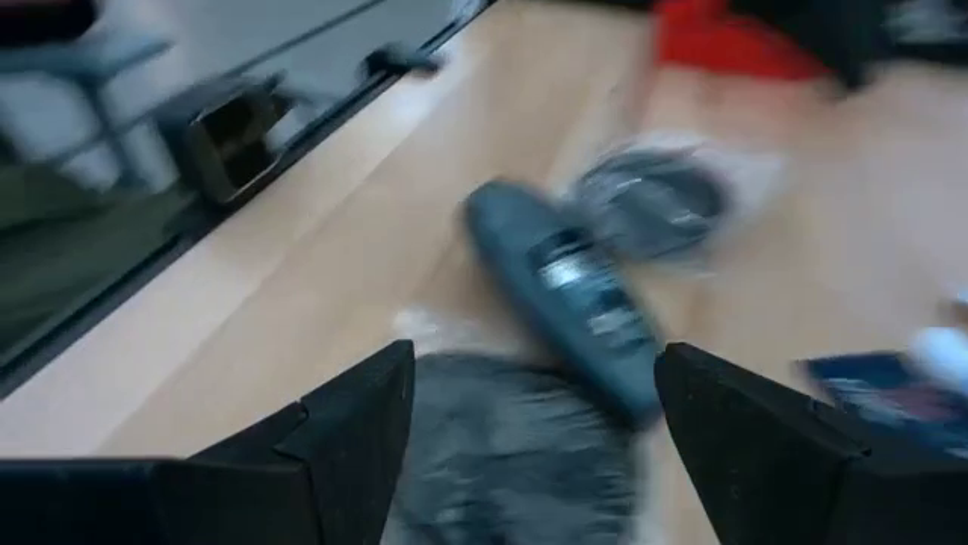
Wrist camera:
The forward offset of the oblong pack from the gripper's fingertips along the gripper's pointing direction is 6.2 centimeters.
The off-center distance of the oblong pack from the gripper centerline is 1.5 centimeters right.
